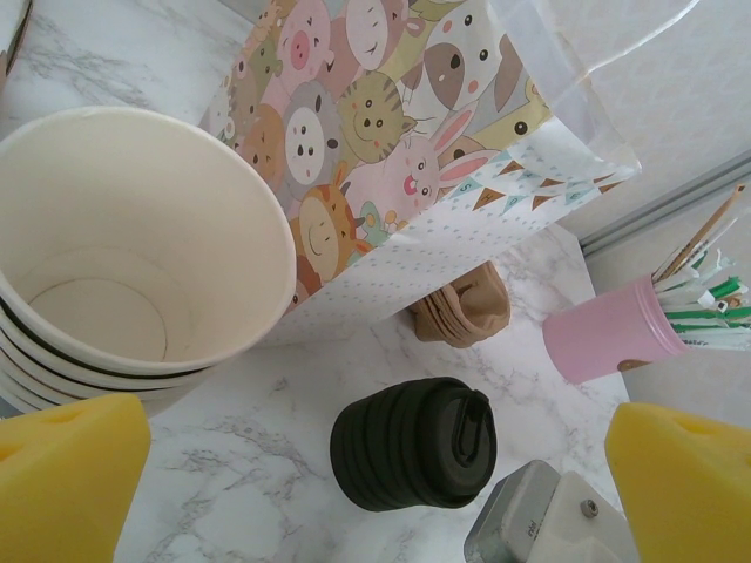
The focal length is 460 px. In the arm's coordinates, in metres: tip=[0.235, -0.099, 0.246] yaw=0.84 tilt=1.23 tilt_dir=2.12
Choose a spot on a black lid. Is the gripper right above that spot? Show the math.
Black lid: pixel (458, 446)
Spot straight below the gripper: (99, 524)
Gap right in the image ≈ 0.184 m
Gap up in the image ≈ 0.056 m
Image right, in the arm's axes = (cos(yaw), sin(yaw)) = (cos(0.84), sin(0.84)) = (0.667, 0.745)
Image up, in the arm's axes = (-sin(yaw), cos(yaw)) = (-0.745, 0.667)
Move = gap right × image right + gap up × image up = 0.184 × (0.667, 0.745) + 0.056 × (-0.745, 0.667) = (0.081, 0.174) m
New position = tip + move = (0.235, -0.099) + (0.081, 0.174) = (0.316, 0.075) m
Distance to move = √(0.081² + 0.174²) = 0.192 m
Lined up (within 0.02 m)? 0.192 ≥ 0.02, so no
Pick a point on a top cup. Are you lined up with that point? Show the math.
Top cup: pixel (147, 249)
Spot straight below the gripper: (99, 524)
Gap right in the image ≈ -0.041 m (as if seen from straight overhead; perspective puts the point's pixel right of the landing spot)
Gap up in the image ≈ 0.091 m
Image right, in the arm's axes = (cos(yaw), sin(yaw)) = (cos(0.84), sin(0.84)) = (0.667, 0.745)
Image up, in the arm's axes = (-sin(yaw), cos(yaw)) = (-0.745, 0.667)
Move = gap right × image right + gap up × image up = -0.041 × (0.667, 0.745) + 0.091 × (-0.745, 0.667) = (-0.095, 0.030) m
New position = tip + move = (0.235, -0.099) + (-0.095, 0.030) = (0.140, -0.069) m
Distance to move = √((-0.095)² + 0.030²) = 0.100 m
Lined up (within 0.02 m)? 0.100 ≥ 0.02, so no
